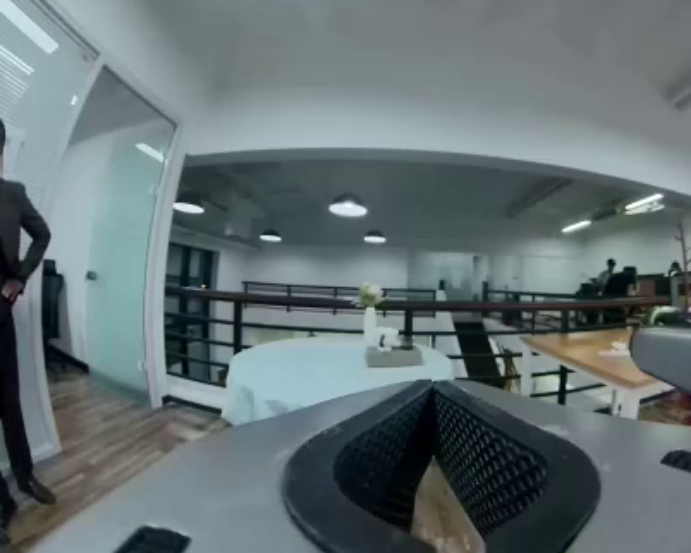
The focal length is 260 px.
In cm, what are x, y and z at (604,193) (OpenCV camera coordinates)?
(521.9, -171.3, 346.4)

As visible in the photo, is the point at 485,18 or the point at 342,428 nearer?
the point at 342,428

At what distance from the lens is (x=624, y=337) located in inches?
41.72

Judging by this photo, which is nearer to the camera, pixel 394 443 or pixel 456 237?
pixel 394 443

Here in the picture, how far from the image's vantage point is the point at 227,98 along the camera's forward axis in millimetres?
2142

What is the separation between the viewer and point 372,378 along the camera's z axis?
3.186ft

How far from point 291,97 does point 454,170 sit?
3.358 m

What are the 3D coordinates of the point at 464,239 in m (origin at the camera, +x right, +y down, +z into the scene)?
(2.973, -0.928, 6.019)

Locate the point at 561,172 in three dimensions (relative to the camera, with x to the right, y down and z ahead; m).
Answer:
(1.761, -0.883, 1.574)

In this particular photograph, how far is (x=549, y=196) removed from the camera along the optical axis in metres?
4.294

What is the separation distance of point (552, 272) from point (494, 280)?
174.7 centimetres

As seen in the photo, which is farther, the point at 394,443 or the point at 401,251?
the point at 401,251

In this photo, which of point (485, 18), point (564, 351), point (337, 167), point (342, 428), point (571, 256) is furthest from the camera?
point (571, 256)

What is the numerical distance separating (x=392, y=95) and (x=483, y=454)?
7.620 ft

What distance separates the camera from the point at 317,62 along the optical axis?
1.949m

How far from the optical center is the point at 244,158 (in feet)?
7.184

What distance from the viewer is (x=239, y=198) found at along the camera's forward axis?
5287mm

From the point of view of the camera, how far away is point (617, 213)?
3384mm

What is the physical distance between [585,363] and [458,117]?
1.909 metres

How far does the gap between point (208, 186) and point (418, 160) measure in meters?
4.372

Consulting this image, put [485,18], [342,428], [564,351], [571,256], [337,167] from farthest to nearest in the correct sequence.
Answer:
[571,256]
[337,167]
[485,18]
[564,351]
[342,428]

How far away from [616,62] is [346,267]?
253.26 inches

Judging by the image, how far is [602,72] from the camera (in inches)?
51.50
